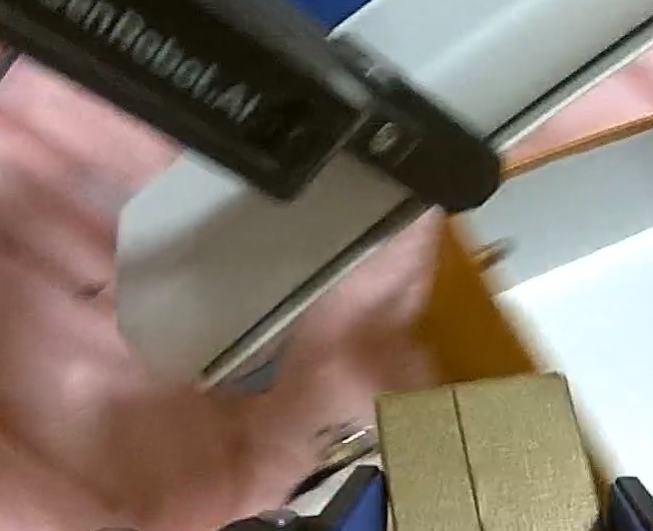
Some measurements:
Measured from the camera, pixel [597, 383] is 311 mm away.
Straight-line distance, pixel [597, 383] to pixel [64, 320]: 238 mm.
Of pixel [134, 156] and pixel [197, 406], the shallower in depth is pixel [197, 406].
From where the picture was taken, pixel [64, 320] is about 319 mm away.
The range from the camera to pixel [352, 346] is 309 mm.
The 3D distance between pixel [134, 156] and pixel [33, 260] comes to 75 mm.
The distance from the camera to pixel [618, 396] is 307 mm.
